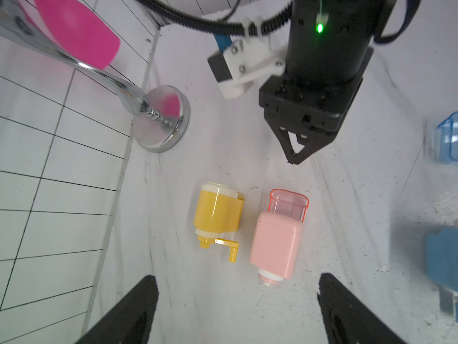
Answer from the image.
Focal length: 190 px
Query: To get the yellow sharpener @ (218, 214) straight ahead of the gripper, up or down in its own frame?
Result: Down.
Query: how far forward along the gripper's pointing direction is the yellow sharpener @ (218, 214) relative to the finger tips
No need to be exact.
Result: Approximately 0.15 meters.
